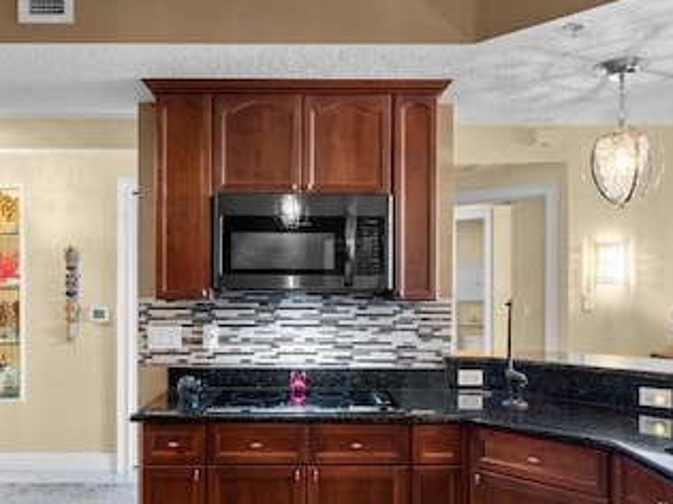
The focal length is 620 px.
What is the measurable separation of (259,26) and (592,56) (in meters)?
1.44

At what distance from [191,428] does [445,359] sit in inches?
55.2

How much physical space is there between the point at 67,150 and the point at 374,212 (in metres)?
3.12

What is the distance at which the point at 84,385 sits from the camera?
193 inches

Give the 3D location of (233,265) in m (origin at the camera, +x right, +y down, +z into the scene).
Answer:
(-0.48, 0.07, 2.89)

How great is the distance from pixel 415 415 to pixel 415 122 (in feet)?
4.50

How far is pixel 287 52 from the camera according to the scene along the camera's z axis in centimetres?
270

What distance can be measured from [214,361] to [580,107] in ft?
8.08

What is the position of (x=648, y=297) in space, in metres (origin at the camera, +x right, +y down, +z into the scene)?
(2.54, 0.40, 5.21)

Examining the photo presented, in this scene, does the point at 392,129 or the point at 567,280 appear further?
the point at 567,280

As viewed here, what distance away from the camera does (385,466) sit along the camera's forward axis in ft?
8.31

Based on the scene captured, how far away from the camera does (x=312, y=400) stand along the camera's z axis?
9.53 ft

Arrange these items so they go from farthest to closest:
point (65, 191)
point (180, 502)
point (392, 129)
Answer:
point (65, 191)
point (392, 129)
point (180, 502)

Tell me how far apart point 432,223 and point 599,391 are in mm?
1075

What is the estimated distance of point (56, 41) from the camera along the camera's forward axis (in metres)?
2.56

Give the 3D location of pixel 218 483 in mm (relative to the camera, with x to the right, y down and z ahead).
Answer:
(-493, 971, 2486)

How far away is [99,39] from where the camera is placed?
258 cm

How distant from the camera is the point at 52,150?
4.93 m

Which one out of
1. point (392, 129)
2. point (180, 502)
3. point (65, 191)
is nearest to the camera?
point (180, 502)

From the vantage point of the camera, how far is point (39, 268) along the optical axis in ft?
16.3

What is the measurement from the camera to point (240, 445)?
2511 millimetres

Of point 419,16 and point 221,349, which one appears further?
point 221,349

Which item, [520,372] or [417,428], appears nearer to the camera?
[417,428]
